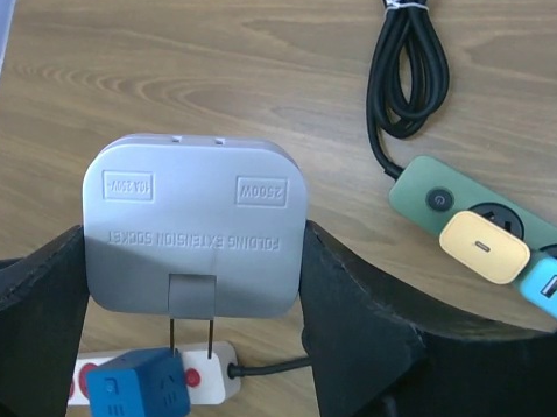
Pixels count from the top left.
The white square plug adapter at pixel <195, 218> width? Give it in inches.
2.5
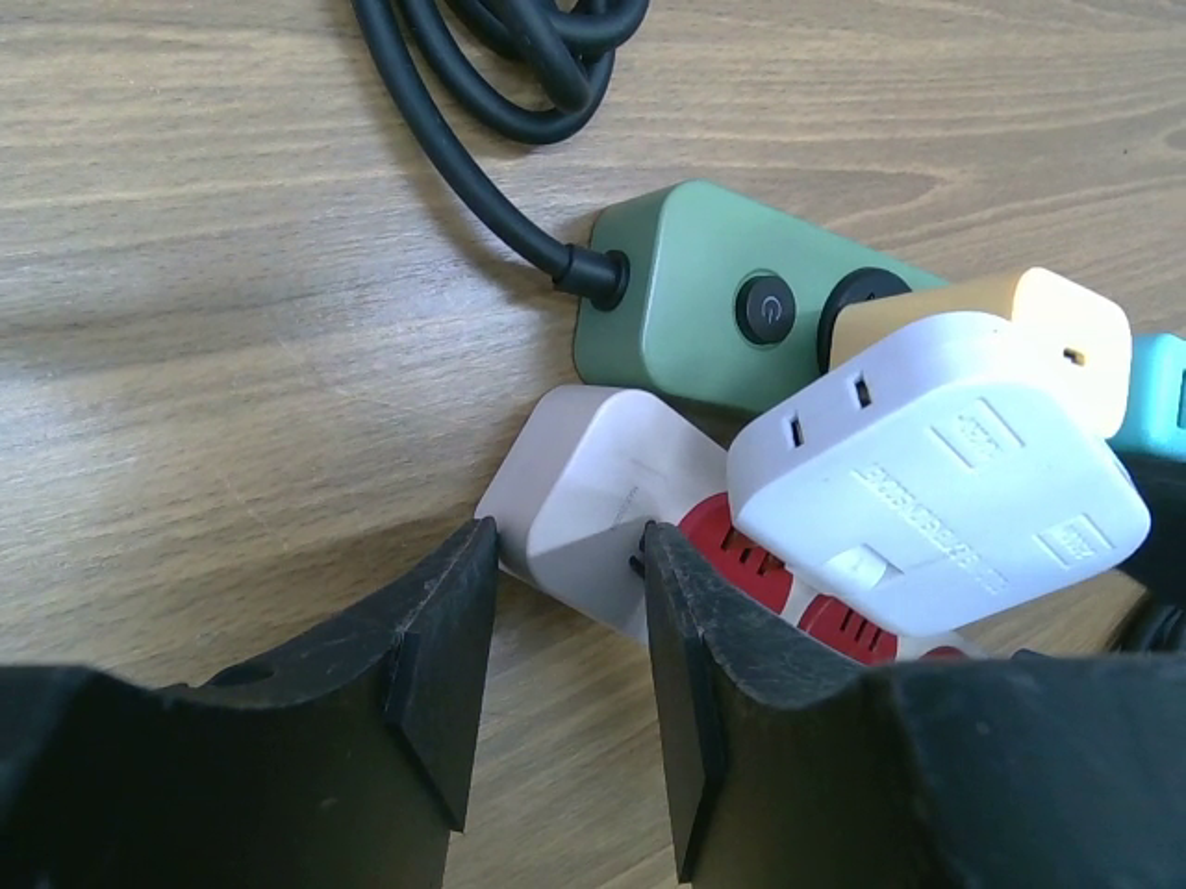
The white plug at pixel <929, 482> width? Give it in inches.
2.0
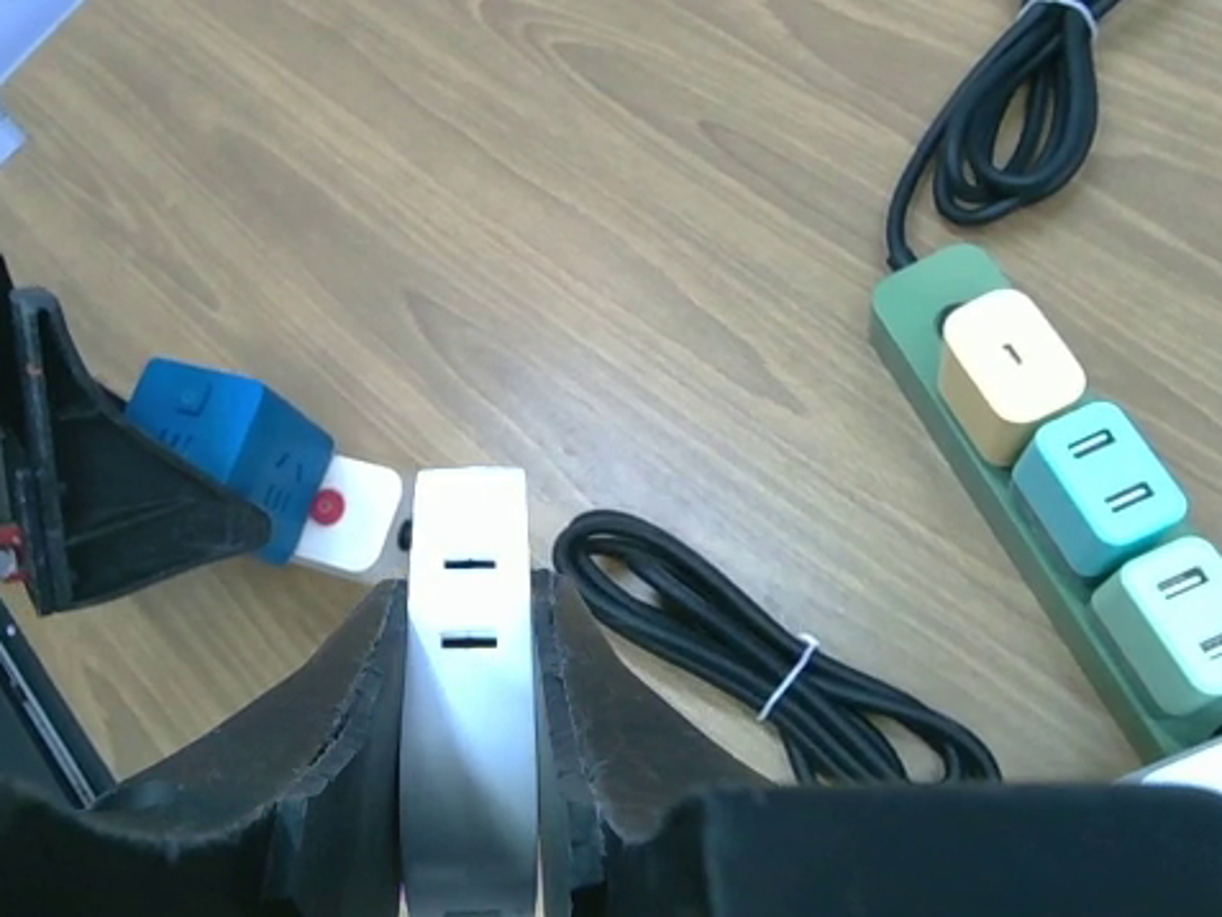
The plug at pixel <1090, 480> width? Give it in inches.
1.4
